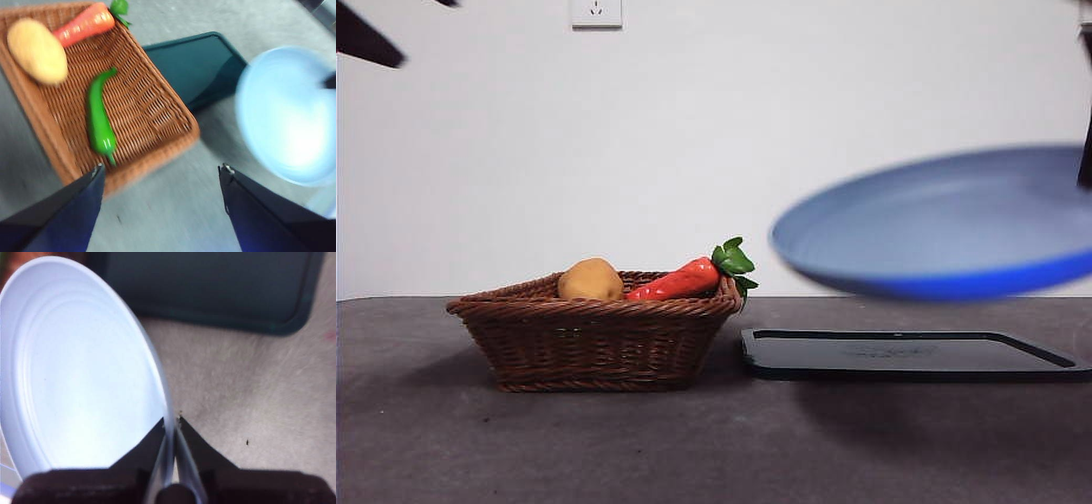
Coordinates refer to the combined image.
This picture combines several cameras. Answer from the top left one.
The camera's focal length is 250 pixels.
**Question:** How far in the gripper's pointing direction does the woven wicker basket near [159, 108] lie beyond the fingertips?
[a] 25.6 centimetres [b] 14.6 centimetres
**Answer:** a

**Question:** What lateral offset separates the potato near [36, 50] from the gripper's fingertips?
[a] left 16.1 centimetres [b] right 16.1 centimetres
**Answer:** a

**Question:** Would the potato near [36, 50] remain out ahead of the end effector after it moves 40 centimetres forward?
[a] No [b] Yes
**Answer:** a

